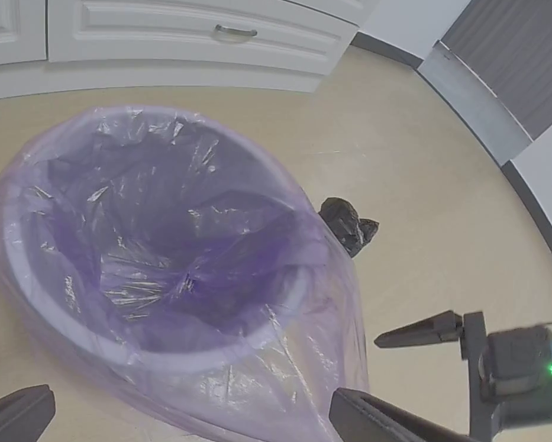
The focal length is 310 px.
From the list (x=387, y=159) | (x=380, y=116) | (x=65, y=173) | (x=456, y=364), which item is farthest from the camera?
(x=380, y=116)

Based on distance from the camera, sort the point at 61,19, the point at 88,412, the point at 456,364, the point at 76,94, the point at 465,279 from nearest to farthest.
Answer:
the point at 88,412 → the point at 61,19 → the point at 76,94 → the point at 456,364 → the point at 465,279

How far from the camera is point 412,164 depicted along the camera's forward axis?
108.2 cm

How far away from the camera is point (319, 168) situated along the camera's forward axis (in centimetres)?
76.4

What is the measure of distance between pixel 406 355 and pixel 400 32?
1898 millimetres

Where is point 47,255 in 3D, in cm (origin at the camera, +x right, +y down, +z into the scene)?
(-13.7, 2.0, 15.1)

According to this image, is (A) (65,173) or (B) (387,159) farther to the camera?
(B) (387,159)

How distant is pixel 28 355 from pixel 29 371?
21 millimetres

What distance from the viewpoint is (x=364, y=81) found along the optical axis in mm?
1361

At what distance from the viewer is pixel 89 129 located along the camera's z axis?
21.0cm

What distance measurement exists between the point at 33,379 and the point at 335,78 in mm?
1325

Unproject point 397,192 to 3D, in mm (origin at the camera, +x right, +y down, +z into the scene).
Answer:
(357, -84, 906)

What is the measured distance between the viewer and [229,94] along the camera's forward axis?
2.524 feet

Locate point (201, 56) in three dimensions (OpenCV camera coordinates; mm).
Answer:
(-152, -378, 642)

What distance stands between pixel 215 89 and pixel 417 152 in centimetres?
81.9

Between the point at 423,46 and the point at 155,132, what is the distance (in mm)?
2385

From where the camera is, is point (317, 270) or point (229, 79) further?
point (229, 79)

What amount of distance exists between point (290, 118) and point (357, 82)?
2.095ft

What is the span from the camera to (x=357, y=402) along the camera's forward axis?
8.8cm

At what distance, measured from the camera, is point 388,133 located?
44.41 inches

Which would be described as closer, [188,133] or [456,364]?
[188,133]

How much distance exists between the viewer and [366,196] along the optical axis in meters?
0.806

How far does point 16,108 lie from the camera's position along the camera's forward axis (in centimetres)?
43.8
